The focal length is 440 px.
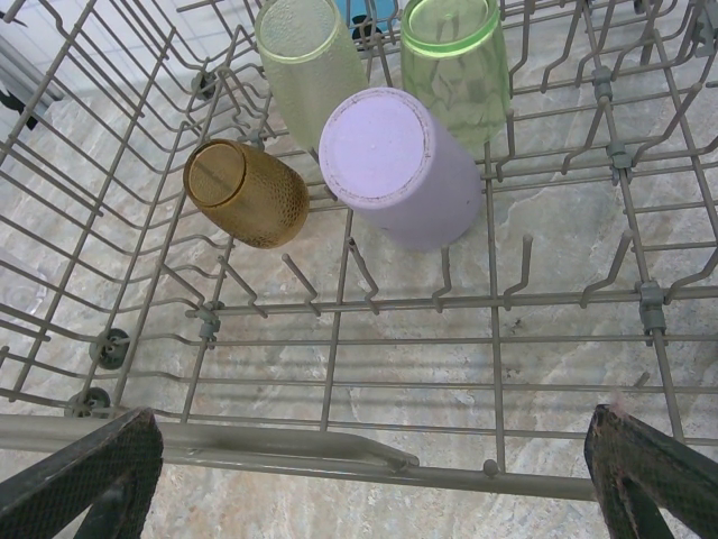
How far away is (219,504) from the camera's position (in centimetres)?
30.9

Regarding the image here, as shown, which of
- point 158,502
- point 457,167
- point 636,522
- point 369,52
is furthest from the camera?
point 369,52

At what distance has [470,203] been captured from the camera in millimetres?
290

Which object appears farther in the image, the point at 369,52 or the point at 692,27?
the point at 369,52

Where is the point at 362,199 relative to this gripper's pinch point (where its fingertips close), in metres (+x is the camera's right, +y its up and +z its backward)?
(-0.002, 0.069, -0.120)

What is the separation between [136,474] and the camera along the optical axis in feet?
0.28

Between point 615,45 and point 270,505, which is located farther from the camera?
point 615,45

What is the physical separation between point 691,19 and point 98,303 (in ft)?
1.81

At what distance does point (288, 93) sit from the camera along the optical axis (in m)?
0.31

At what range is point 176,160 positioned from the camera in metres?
0.51

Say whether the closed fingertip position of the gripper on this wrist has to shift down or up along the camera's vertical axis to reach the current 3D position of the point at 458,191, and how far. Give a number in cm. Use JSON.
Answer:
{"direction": "up", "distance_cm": 8.0}

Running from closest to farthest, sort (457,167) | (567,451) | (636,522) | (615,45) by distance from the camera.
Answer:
1. (636,522)
2. (457,167)
3. (567,451)
4. (615,45)

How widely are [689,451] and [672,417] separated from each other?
193 millimetres

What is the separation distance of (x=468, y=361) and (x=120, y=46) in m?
0.64

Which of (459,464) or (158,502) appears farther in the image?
(158,502)

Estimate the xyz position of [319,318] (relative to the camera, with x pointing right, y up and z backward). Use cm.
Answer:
(-3.6, -3.9, -35.6)

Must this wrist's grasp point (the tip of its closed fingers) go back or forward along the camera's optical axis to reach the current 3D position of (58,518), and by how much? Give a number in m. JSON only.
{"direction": "back", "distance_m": 0.029}

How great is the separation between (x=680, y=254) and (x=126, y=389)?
0.45 m

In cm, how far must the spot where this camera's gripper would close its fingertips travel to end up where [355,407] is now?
22.7

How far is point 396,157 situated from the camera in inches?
8.23

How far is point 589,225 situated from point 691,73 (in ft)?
0.49

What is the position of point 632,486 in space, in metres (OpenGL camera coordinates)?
(0.050, -0.040, -0.080)

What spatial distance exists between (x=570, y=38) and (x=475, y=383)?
335 mm

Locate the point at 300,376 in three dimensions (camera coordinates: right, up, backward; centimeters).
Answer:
(-4.9, -8.2, -33.7)

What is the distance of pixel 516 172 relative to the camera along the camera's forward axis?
329 mm

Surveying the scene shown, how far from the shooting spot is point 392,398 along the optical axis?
12.16 inches

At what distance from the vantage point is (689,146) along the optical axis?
0.31 m
